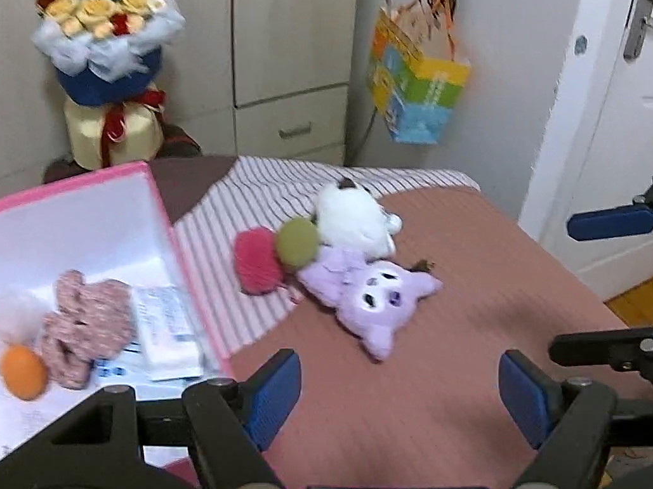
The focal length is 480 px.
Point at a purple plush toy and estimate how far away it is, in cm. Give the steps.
Position in the image: (377, 295)
Edge pixels: (319, 251), (408, 320)
Span in the image = √((408 − 319)² + (320 − 251)²) = 113 px
Actual span ≈ 9.7 cm
Depth = focal length × actual span ÷ span in the image = 480 × 9.7 ÷ 113 = 41.2 cm
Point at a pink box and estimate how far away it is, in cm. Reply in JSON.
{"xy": [102, 224], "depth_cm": 37.6}
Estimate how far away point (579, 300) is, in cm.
47.9
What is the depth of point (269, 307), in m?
0.411
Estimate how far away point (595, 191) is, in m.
0.996
